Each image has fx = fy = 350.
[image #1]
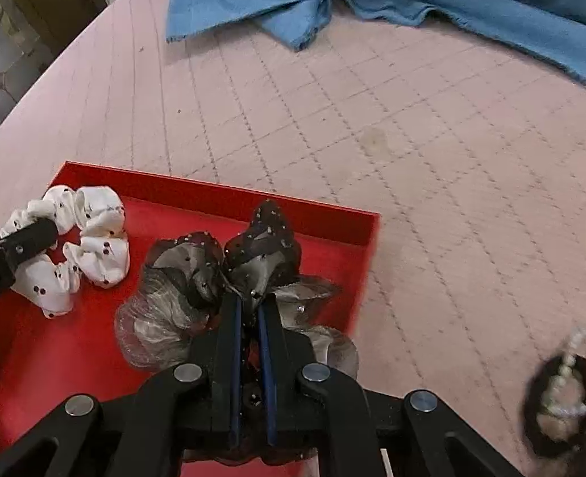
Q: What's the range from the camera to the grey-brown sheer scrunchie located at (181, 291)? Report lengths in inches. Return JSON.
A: {"value_in": 4.7}
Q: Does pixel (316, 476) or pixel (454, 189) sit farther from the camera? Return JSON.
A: {"value": "pixel (454, 189)"}
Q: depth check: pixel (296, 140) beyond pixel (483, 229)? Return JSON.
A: {"value": true}
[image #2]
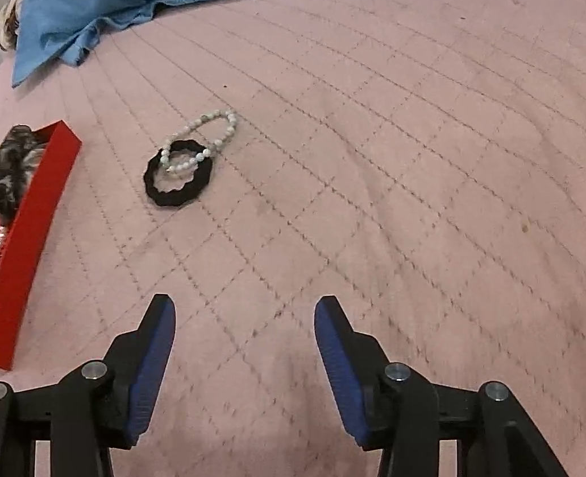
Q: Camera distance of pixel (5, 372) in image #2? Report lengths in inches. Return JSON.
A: {"value_in": 7.6}
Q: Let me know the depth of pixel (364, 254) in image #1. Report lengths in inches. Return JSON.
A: {"value_in": 7.4}
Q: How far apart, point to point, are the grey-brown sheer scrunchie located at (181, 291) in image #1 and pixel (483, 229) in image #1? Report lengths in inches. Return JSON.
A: {"value_in": 6.7}
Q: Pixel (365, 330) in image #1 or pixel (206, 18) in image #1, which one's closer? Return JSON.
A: {"value": "pixel (365, 330) in image #1"}
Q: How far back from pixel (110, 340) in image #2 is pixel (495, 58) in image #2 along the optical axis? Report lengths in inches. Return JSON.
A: {"value_in": 1.2}
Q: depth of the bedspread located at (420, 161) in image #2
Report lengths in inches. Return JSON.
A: {"value_in": 8.0}
